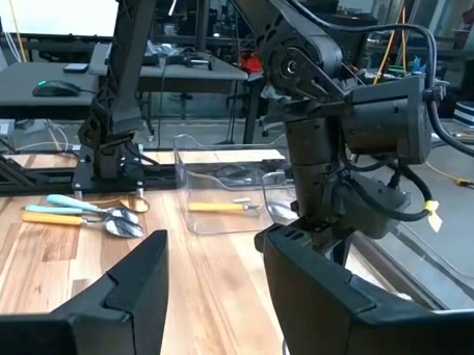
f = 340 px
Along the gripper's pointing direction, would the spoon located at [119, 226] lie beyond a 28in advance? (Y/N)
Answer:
N
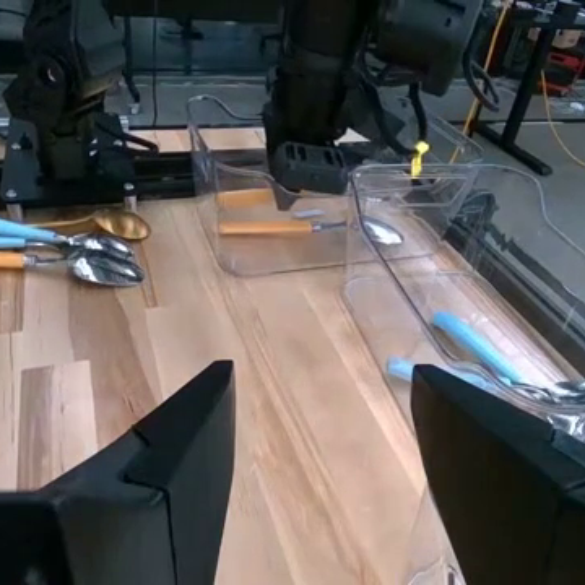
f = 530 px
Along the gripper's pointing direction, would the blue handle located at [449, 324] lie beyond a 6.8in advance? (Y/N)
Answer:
Y
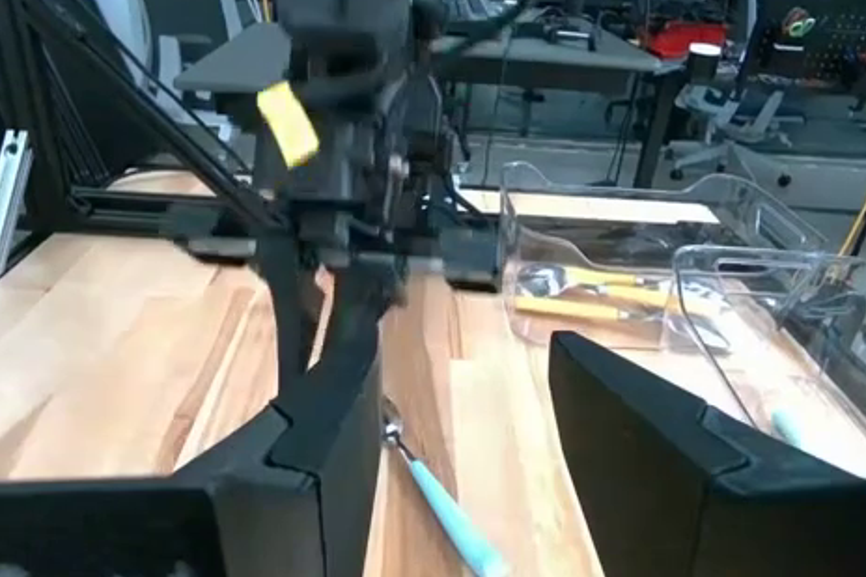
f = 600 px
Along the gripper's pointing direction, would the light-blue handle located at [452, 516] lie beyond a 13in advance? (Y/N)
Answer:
N
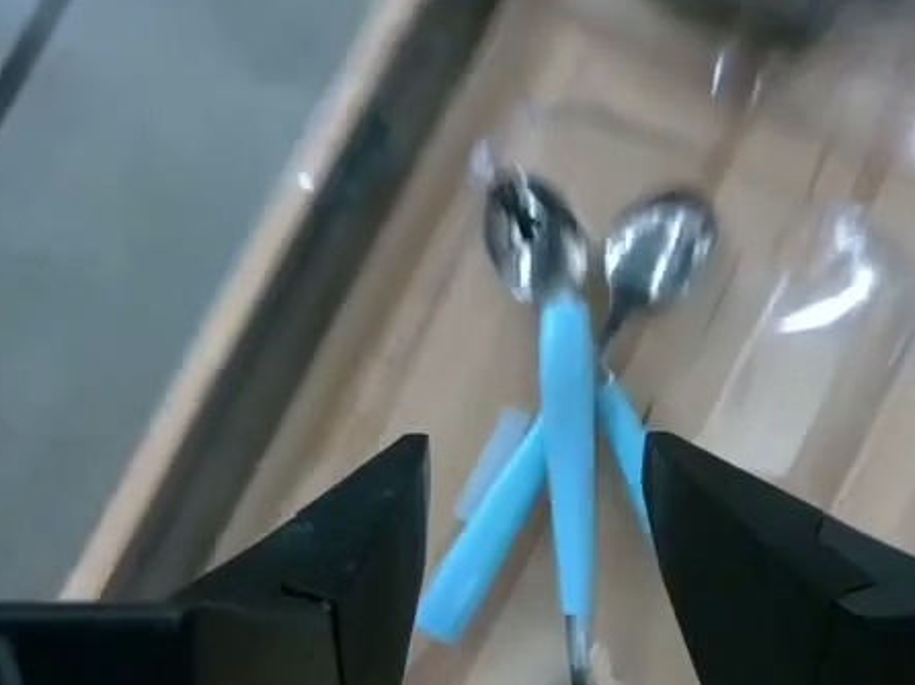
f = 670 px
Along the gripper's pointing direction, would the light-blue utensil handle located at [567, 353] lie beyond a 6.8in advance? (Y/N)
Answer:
N
